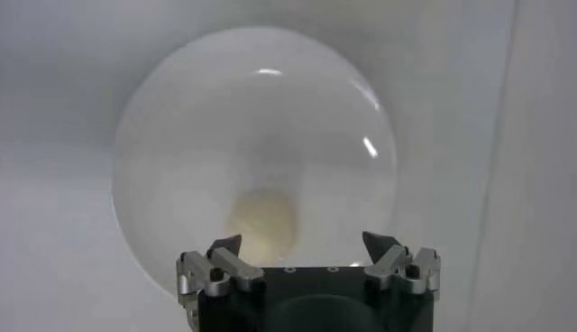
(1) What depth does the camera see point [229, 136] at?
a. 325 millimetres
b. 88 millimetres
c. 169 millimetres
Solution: a
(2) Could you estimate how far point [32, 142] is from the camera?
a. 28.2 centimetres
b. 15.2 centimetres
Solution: a
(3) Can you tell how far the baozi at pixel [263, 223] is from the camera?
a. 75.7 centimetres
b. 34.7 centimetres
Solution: b
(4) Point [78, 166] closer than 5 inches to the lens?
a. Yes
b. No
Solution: b
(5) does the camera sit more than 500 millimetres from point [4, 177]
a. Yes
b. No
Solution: b
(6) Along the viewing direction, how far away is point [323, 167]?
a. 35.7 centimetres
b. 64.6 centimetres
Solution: a
